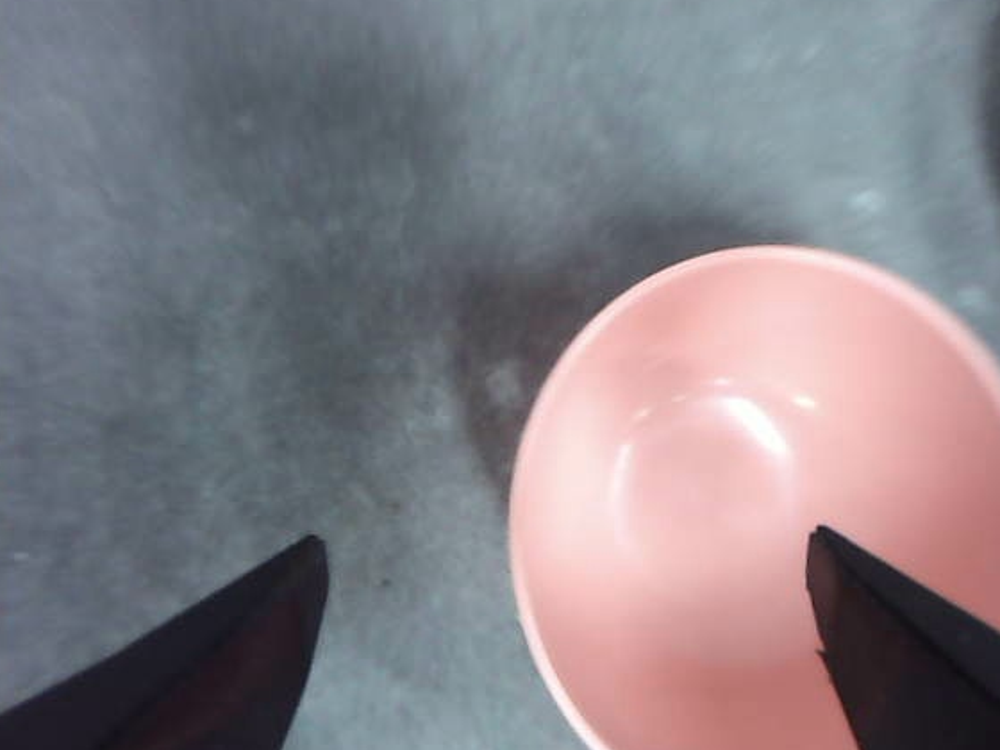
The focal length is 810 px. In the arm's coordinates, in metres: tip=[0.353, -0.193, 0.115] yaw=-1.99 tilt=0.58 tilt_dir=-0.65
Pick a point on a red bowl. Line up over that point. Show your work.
Red bowl: at (781, 502)
Going straight down, the gripper lands at: (544, 549)
Offset right in the image ≈ 0.070 m
Offset up in the image ≈ 0.010 m
Image right, in the arm's axes = (cos(yaw), sin(yaw)) = (cos(-1.99), sin(-1.99)) = (-0.407, -0.913)
Image up, in the arm's axes = (-sin(yaw), cos(yaw)) = (0.913, -0.407)
Move = offset right × image right + offset up × image up = 0.070 × (-0.407, -0.913) + 0.010 × (0.913, -0.407) = (-0.019, -0.068) m
Target = tip + move = (0.353, -0.193) + (-0.019, -0.068) = (0.334, -0.261) m
Length of the move = √((-0.019)² + (-0.068)²) = 0.071 m
Lined up before the move (within 0.02 m)? 0.071 ≥ 0.02, so no
